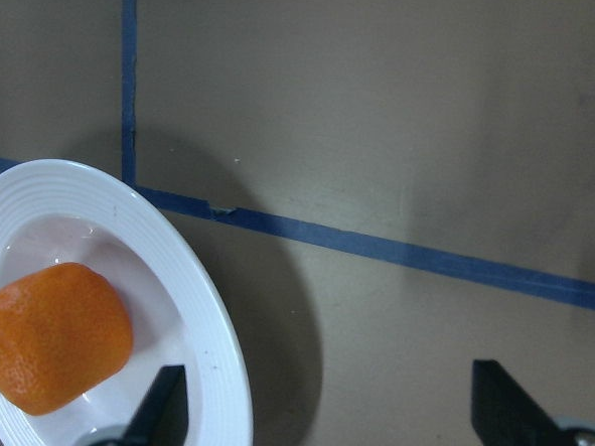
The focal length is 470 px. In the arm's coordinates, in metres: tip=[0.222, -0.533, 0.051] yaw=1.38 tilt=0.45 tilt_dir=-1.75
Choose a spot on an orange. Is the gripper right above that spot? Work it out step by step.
Orange: at (53, 334)
Going straight down, the gripper lands at: (371, 320)
Error right in the image ≈ -0.139 m
Error up in the image ≈ -0.008 m
Image right, in the arm's axes = (cos(yaw), sin(yaw)) = (cos(1.38), sin(1.38)) = (0.190, 0.982)
Image up, in the arm's axes = (-sin(yaw), cos(yaw)) = (-0.982, 0.190)
Move = error right × image right + error up × image up = -0.139 × (0.190, 0.982) + (-0.008) × (-0.982, 0.190) = (-0.019, -0.138) m
Goal = tip + move = (0.222, -0.533) + (-0.019, -0.138) = (0.203, -0.671) m
Length of the move = √((-0.019)² + (-0.138)²) = 0.139 m
Lined up (within 0.02 m)? 0.139 ≥ 0.02, so no
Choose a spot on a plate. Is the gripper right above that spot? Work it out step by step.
Plate: at (49, 211)
Going straight down, the gripper lands at: (371, 320)
Error right in the image ≈ -0.166 m
Error up in the image ≈ 0.046 m
Image right, in the arm's axes = (cos(yaw), sin(yaw)) = (cos(1.38), sin(1.38)) = (0.190, 0.982)
Image up, in the arm's axes = (-sin(yaw), cos(yaw)) = (-0.982, 0.190)
Move = error right × image right + error up × image up = -0.166 × (0.190, 0.982) + 0.046 × (-0.982, 0.190) = (-0.077, -0.154) m
Goal = tip + move = (0.222, -0.533) + (-0.077, -0.154) = (0.145, -0.687) m
Length of the move = √((-0.077)² + (-0.154)²) = 0.172 m
Lined up (within 0.02 m)? 0.172 ≥ 0.02, so no
